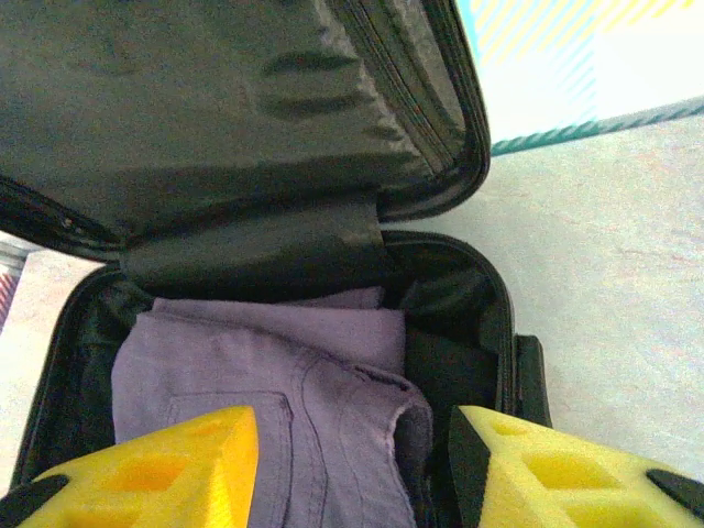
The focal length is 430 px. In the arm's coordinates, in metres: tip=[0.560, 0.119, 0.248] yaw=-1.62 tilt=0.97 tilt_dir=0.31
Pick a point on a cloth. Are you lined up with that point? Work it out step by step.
Cloth: pixel (345, 428)
Spot straight below the gripper: (513, 447)
Error right in the image ~ -0.063 m
Error up in the image ~ 0.008 m
Image right, in the arm's axes = (cos(yaw), sin(yaw)) = (cos(-1.62), sin(-1.62)) = (-0.049, -0.999)
Image up, in the arm's axes = (-sin(yaw), cos(yaw)) = (0.999, -0.049)
Move = error right * image right + error up * image up = -0.063 * (-0.049, -0.999) + 0.008 * (0.999, -0.049) = (0.011, 0.063) m
Target = tip + move = (0.560, 0.119) + (0.011, 0.063) = (0.571, 0.182) m
Length of the move = sqrt(0.011**2 + 0.063**2) = 0.064 m
Lined up (within 0.02 m)? 0.064 >= 0.02, so no
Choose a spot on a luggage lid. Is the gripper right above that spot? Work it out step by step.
Luggage lid: pixel (157, 116)
Spot straight below the gripper: (513, 447)
Error right in the image ~ -0.110 m
Error up in the image ~ 0.145 m
Image right, in the arm's axes = (cos(yaw), sin(yaw)) = (cos(-1.62), sin(-1.62)) = (-0.049, -0.999)
Image up, in the arm's axes = (-sin(yaw), cos(yaw)) = (0.999, -0.049)
Move = error right * image right + error up * image up = -0.110 * (-0.049, -0.999) + 0.145 * (0.999, -0.049) = (0.150, 0.103) m
Target = tip + move = (0.560, 0.119) + (0.150, 0.103) = (0.710, 0.222) m
Length of the move = sqrt(0.150**2 + 0.103**2) = 0.182 m
Lined up (within 0.02 m)? 0.182 >= 0.02, so no
